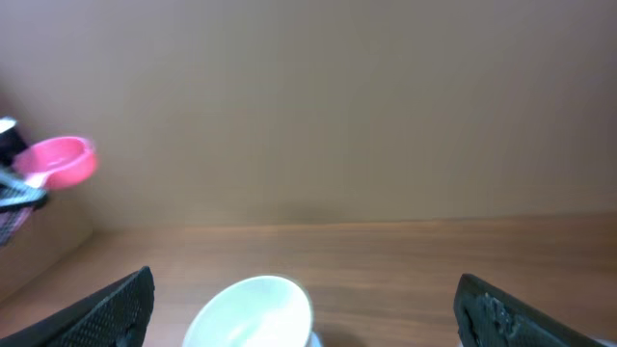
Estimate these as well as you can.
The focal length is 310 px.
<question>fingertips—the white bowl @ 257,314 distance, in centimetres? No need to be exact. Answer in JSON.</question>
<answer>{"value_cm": 41}</answer>
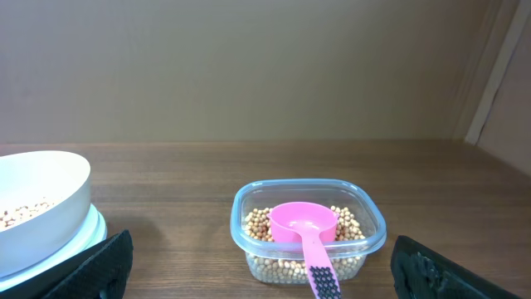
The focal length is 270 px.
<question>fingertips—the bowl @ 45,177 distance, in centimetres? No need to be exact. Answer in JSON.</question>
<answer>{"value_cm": 38}</answer>
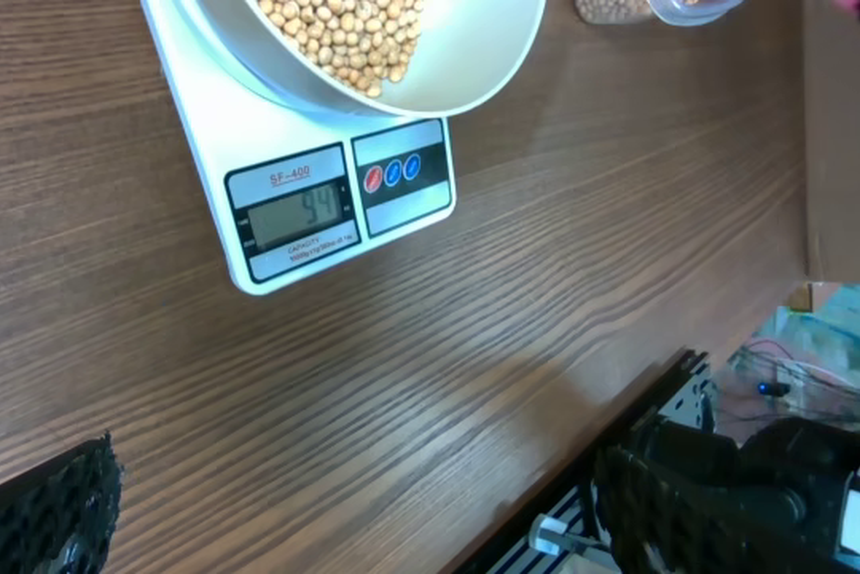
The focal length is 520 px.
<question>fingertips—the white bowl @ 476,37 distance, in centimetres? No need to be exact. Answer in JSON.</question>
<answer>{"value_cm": 22}</answer>
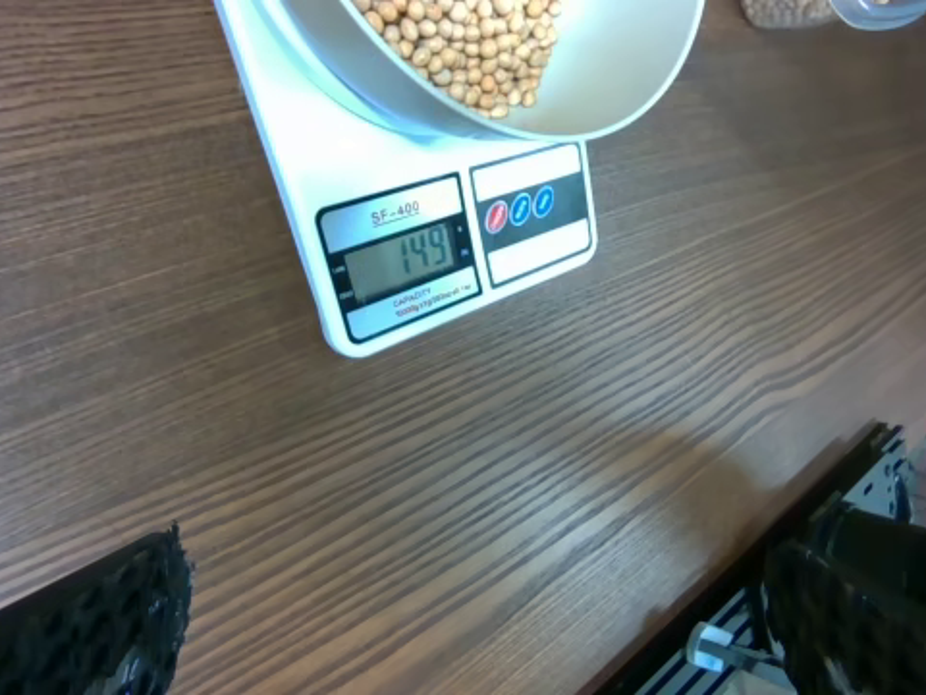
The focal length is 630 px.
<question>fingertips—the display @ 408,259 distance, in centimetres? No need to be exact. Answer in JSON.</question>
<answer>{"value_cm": 18}</answer>
